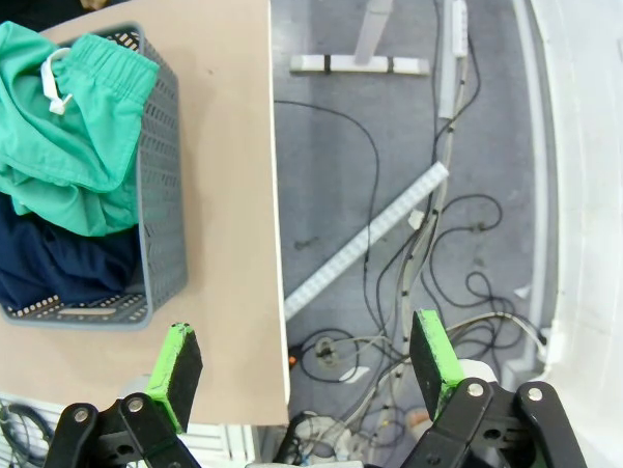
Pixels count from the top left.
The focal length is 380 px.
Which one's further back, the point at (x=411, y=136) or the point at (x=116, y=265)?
The point at (x=411, y=136) is further.

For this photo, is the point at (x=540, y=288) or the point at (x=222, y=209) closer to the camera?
The nearer one is the point at (x=222, y=209).

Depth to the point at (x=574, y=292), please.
100.1 centimetres.

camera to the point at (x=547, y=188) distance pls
It's 109.9 centimetres away.

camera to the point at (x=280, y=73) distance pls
Roughly 111.5 centimetres.

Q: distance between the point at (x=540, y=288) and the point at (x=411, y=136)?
That's roughly 69.2 centimetres.

